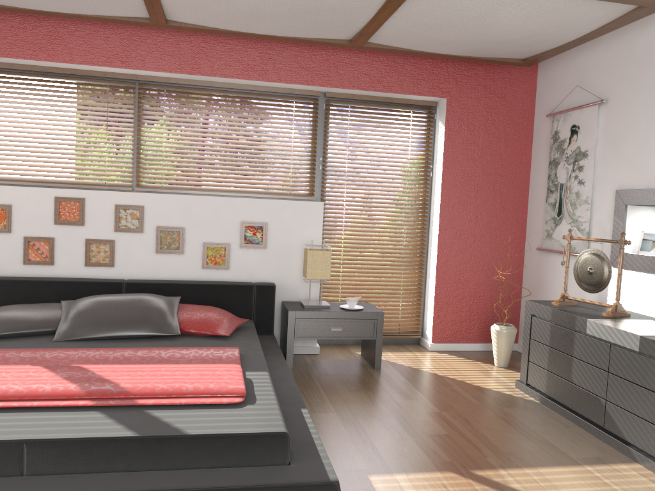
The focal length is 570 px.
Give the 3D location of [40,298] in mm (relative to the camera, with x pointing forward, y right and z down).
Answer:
(3894, -1969, 367)

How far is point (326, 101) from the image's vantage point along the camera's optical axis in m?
4.63

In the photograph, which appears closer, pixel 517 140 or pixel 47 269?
pixel 47 269

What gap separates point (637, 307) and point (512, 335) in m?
0.96

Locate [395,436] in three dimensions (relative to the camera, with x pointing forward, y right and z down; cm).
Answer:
(292, 35, 98)

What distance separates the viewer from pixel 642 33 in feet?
11.9

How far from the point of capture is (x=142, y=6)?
361 centimetres

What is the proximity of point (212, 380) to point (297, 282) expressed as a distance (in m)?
1.92

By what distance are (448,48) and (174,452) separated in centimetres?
330

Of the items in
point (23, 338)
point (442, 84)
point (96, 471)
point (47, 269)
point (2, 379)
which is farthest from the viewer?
point (442, 84)

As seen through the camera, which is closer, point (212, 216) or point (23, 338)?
point (23, 338)

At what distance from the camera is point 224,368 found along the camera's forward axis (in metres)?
2.73

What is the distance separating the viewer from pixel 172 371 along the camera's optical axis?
265 centimetres

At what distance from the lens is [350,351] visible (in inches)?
182

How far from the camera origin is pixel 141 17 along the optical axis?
12.7 ft

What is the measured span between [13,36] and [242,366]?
294cm

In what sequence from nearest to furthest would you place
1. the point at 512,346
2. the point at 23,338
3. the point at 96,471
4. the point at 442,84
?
the point at 96,471, the point at 23,338, the point at 512,346, the point at 442,84

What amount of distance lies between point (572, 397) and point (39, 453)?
9.05ft

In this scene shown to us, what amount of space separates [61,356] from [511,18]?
10.3 ft

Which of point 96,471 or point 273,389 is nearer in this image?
point 96,471

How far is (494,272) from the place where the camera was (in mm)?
4447

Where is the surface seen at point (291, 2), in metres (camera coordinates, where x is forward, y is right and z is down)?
(3.26, -0.21, -1.40)

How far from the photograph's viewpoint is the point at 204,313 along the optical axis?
12.0ft
